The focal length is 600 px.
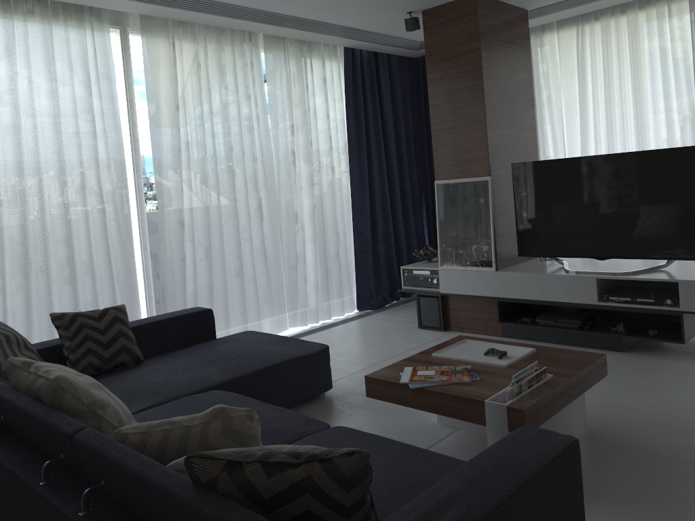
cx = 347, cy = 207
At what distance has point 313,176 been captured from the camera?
17.7 ft

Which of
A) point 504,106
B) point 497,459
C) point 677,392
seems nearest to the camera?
point 497,459

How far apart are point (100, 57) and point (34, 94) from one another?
536 millimetres

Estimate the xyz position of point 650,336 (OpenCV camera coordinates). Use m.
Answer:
(1.89, 0.81, 3.74)

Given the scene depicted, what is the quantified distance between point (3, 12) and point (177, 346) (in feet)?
7.58

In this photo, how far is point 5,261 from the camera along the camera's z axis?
3642 mm

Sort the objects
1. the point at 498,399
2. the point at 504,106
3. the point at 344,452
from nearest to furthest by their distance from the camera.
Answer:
the point at 344,452, the point at 498,399, the point at 504,106

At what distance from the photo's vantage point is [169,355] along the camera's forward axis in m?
3.52

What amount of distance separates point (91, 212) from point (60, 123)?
0.62 metres

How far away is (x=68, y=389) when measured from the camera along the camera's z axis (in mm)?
1913

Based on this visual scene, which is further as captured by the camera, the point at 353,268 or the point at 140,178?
the point at 353,268

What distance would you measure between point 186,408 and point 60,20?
2764 millimetres

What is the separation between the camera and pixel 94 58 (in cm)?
406

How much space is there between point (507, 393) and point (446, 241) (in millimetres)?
2441

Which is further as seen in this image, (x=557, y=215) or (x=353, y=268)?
(x=353, y=268)

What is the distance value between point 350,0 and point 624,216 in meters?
2.40

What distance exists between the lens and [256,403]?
2.64 m

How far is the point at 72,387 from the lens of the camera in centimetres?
193

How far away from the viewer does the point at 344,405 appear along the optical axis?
3356 millimetres

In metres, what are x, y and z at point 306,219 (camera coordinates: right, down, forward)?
(-0.37, 0.11, 5.40)

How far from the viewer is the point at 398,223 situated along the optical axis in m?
6.22

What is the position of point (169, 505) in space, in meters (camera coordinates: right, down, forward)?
(-0.38, 0.64, 1.29)

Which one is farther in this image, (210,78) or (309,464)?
(210,78)
